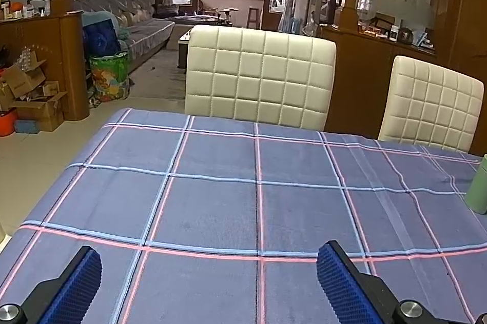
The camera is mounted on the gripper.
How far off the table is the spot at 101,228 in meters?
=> 0.000 m
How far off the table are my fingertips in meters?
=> 0.210 m
